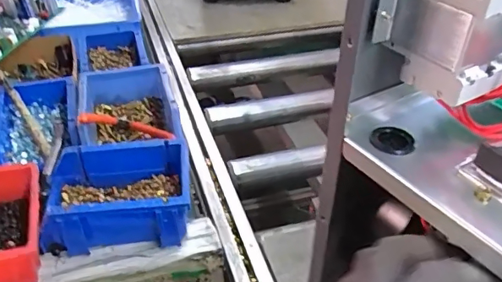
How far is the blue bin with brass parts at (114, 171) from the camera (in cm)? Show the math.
Edges: (46, 201), (190, 201)
Real size ≈ 15.6 cm
Size in the image = 190 - 46 = 144 px
Focal length ≈ 490 px
Distance from the camera = focal length × real size / size in the image = 490 × 15.6 / 144 = 53.1 cm
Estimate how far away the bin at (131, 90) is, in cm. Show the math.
Edges: (78, 104), (177, 104)
Real size ≈ 13.0 cm
Size in the image = 177 - 78 = 99 px
Distance from the camera = focal length × real size / size in the image = 490 × 13.0 / 99 = 64.3 cm
